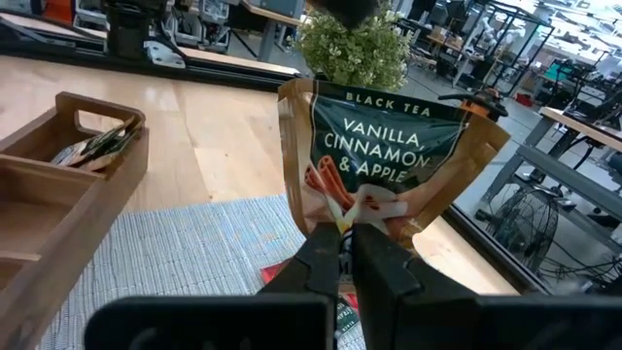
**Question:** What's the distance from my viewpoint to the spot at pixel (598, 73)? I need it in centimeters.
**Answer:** That's 376.8 cm.

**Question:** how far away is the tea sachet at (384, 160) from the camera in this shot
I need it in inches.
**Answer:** I'd estimate 4.1 in.

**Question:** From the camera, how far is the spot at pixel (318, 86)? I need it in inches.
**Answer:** Roughly 4.1 in from the viewpoint.

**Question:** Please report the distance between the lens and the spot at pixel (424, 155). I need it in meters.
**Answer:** Looks like 0.104 m.

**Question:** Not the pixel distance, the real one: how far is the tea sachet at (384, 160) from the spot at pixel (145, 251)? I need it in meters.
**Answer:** roughly 0.216 m

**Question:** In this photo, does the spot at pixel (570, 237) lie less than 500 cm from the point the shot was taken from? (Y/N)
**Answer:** Y

